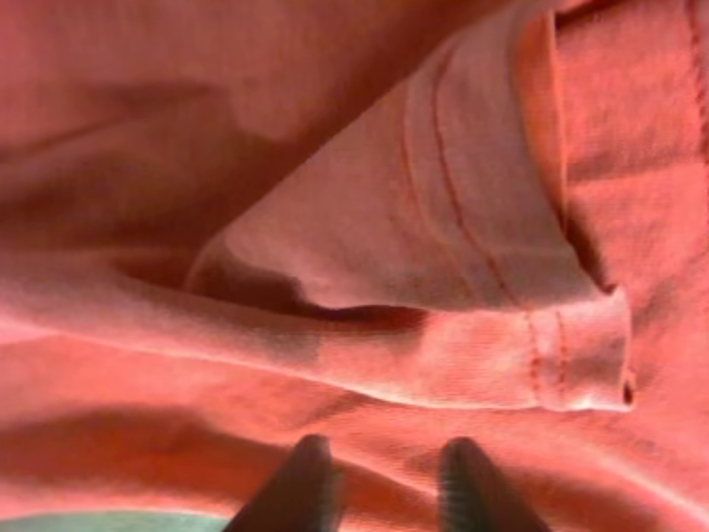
depth of pixel x=626, y=75 = 88 mm.
pixel x=599, y=328 depth from viewpoint = 109 mm.
pixel x=626, y=75–pixel x=341, y=117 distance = 52 mm.
pixel x=458, y=309 distance from pixel x=224, y=164 = 60 mm.
